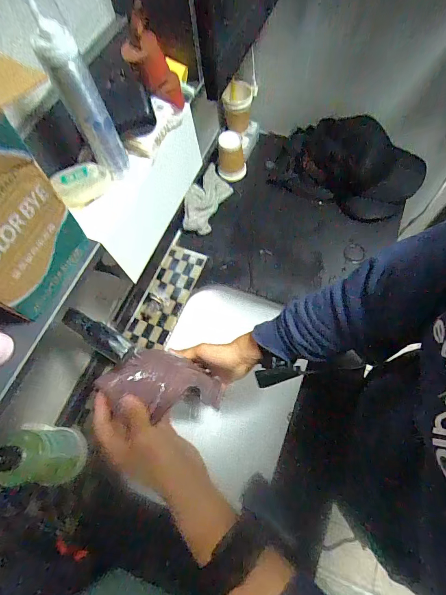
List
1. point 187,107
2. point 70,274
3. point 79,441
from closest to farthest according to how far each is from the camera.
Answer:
point 70,274 < point 187,107 < point 79,441

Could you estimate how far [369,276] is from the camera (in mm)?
395

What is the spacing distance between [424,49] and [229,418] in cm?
81.7

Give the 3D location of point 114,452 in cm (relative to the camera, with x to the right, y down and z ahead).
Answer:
(-12.2, 17.7, 37.1)

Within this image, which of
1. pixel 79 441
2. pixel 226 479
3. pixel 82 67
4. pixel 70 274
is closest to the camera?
pixel 82 67

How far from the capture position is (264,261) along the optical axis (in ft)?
2.455

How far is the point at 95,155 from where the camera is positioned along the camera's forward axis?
0.367 m

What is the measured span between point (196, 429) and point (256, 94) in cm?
80.4

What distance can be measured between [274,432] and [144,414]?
0.356 meters

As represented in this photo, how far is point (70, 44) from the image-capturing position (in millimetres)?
282

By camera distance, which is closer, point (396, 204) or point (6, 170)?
point (6, 170)

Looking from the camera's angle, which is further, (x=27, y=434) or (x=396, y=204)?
(x=396, y=204)

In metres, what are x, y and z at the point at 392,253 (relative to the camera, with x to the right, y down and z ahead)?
(0.201, -0.052, 0.367)

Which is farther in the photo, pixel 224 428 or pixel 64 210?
pixel 224 428

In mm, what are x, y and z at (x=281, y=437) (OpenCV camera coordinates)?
(122, 286, 644)

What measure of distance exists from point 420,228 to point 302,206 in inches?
13.91

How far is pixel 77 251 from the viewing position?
0.345 metres

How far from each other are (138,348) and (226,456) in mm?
284

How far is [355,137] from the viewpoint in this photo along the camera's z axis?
72.3 centimetres

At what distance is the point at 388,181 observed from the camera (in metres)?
0.772

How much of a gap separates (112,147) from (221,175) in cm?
52.1

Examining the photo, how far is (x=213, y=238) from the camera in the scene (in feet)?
2.556

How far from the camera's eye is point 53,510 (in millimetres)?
568
